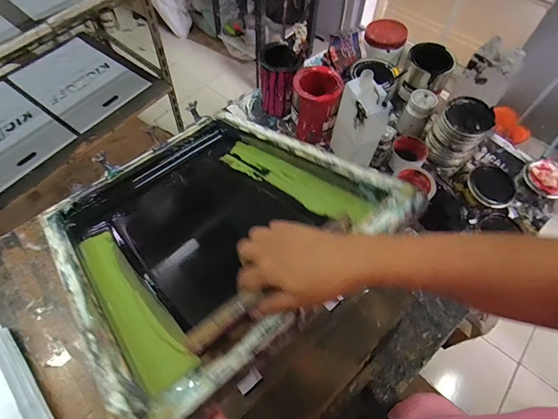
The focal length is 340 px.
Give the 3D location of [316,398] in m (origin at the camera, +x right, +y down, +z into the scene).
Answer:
(0.151, 0.764, 1.380)

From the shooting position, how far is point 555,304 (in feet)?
1.018

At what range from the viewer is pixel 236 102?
934mm

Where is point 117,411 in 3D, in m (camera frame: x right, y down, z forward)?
(-0.167, 0.209, 0.354)

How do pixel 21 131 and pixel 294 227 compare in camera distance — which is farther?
pixel 21 131

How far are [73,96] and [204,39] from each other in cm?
126.2

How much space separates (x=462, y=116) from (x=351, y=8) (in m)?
1.782

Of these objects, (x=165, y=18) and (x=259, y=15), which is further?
(x=165, y=18)

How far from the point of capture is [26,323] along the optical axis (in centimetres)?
64.8

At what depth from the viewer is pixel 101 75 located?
4.860 ft

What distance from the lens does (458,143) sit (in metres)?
0.740

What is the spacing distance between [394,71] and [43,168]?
1.230 meters

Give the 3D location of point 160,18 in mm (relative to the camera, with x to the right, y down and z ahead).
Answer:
(-795, -1278, 2293)

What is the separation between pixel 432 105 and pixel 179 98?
166.2 cm

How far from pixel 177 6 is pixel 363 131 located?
2.206m

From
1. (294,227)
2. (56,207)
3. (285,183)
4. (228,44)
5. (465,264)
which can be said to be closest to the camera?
(465,264)

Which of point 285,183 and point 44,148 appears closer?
point 285,183

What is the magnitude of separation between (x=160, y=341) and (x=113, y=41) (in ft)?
5.565

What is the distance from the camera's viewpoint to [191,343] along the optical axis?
347mm

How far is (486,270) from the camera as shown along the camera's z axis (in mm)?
308

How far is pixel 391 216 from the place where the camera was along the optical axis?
45.5 cm

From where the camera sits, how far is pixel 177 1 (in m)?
2.300

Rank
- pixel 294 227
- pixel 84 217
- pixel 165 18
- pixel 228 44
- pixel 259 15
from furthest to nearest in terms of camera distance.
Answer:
1. pixel 165 18
2. pixel 228 44
3. pixel 259 15
4. pixel 84 217
5. pixel 294 227
